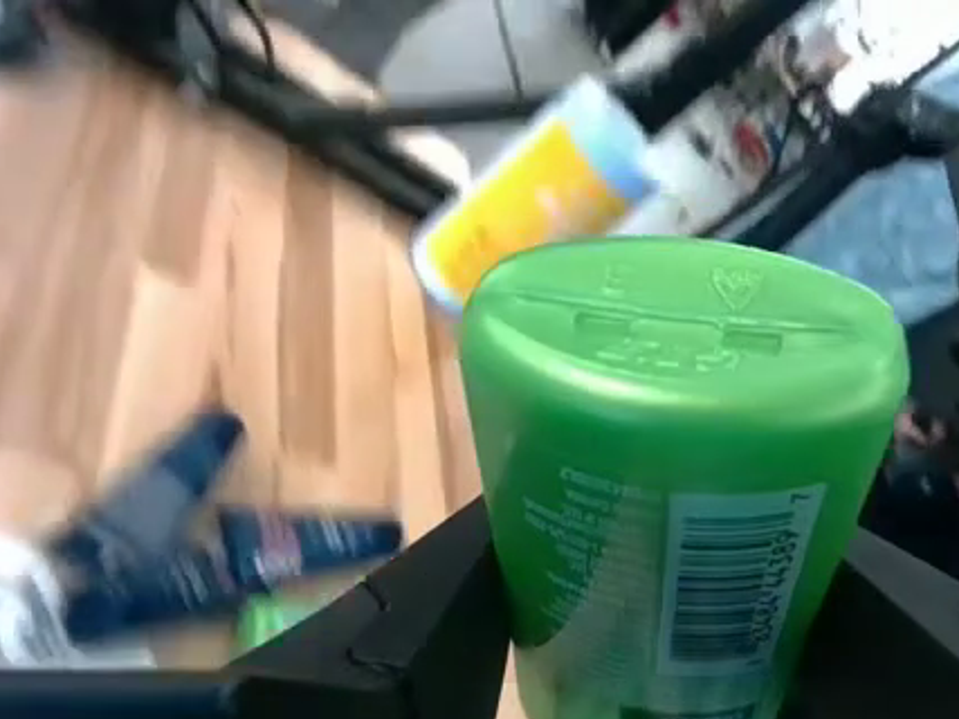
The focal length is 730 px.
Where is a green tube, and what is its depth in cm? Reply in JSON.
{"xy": [688, 367], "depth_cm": 6.3}
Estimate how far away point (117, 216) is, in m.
0.437
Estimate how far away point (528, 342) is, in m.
0.066
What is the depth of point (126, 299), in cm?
41.1
